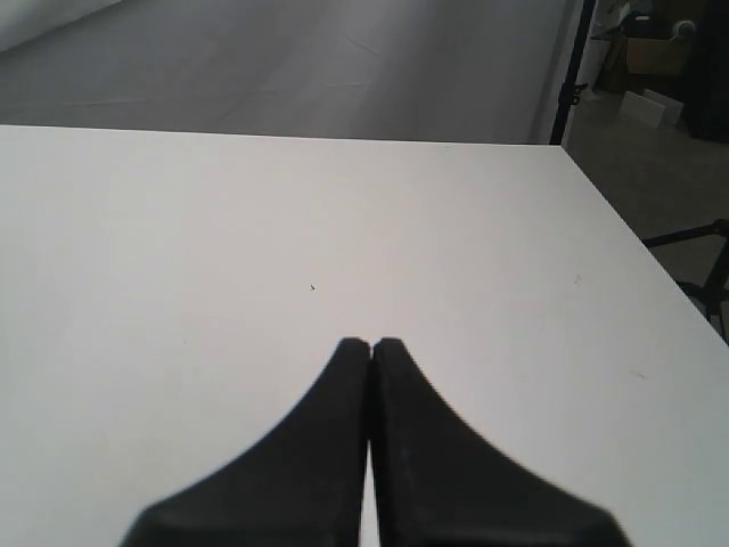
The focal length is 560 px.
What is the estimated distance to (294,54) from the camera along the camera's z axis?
1.140m

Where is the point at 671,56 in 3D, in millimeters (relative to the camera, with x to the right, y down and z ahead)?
(1688, -1065, 3106)

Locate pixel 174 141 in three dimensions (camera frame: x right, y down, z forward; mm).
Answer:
(-216, -125, 646)

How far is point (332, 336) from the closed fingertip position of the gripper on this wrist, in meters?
0.270

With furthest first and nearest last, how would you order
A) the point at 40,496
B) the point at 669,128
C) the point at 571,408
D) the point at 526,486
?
1. the point at 669,128
2. the point at 571,408
3. the point at 40,496
4. the point at 526,486

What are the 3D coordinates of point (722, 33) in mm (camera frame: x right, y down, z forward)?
(1698, -1026, 2672)

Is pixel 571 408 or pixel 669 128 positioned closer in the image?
pixel 571 408

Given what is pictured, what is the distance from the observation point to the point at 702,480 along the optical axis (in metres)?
0.312

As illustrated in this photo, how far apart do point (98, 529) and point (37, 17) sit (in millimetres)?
1067

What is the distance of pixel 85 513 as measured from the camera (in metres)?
0.272

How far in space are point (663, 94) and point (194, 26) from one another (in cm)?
281.0

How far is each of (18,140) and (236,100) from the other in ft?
2.003

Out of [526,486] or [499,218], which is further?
[499,218]

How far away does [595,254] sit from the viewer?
495mm

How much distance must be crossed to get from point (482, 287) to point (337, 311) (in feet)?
0.392

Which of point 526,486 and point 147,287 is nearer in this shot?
point 526,486

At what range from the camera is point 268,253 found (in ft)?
1.532

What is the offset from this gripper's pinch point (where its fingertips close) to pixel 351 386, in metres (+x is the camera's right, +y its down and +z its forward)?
(-0.004, -0.011, -0.027)

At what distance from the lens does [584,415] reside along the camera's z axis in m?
0.345

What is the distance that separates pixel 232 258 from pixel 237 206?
3.43 inches

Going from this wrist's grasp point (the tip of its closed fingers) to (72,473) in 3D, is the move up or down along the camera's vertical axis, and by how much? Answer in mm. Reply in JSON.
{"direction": "down", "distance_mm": 80}

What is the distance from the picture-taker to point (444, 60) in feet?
3.689

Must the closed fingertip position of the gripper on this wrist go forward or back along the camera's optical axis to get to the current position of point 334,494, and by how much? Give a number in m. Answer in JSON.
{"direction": "back", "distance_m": 0.060}

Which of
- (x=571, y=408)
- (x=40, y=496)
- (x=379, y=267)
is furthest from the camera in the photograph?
(x=379, y=267)

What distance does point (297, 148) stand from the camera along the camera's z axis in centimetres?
65.5

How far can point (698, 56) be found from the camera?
2.899 metres

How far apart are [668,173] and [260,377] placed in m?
2.458
